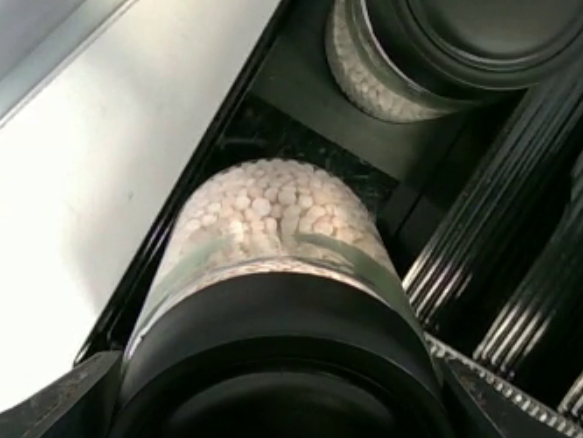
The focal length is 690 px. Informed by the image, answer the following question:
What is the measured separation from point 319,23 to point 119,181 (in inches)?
3.92

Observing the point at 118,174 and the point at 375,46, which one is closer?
the point at 375,46

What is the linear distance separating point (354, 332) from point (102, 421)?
5.2 centimetres

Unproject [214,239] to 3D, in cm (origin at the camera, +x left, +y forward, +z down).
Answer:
(1.6, 14.6, 0.4)

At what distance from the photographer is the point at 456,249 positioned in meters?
0.28

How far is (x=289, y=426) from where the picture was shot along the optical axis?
0.11m

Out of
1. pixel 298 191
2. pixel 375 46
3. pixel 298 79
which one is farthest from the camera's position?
pixel 298 79

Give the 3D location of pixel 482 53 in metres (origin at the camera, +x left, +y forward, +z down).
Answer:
(-0.048, 0.177, -0.041)

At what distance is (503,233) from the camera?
0.28 meters

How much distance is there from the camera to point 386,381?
10.6 cm

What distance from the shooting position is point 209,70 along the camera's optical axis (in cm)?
27.9

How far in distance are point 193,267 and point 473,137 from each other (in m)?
0.17

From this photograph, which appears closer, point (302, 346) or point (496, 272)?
point (302, 346)

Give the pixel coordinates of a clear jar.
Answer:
[275,272]

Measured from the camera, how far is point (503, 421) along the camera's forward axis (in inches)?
3.98

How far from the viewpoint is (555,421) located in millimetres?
277

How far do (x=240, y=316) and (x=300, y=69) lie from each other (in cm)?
18.1

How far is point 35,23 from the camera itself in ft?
0.86
